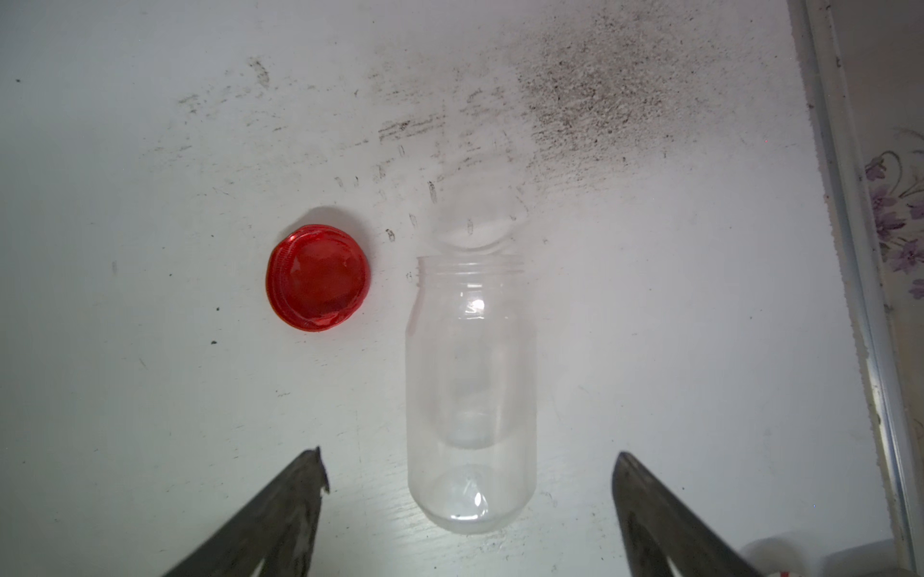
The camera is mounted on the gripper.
So is the red lid at [319, 275] left of the fingers, or right of them? Return JSON. -> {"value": "left"}
How far in front of the end effector tip, along its axis, is the red lid at [319, 275] (centimeters)? Return JSON. -> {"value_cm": 13.3}
Compute the distance between the fingertips and the jar at [469, 351]. (in centimeters) Return JSON. -> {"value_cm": 12.8}
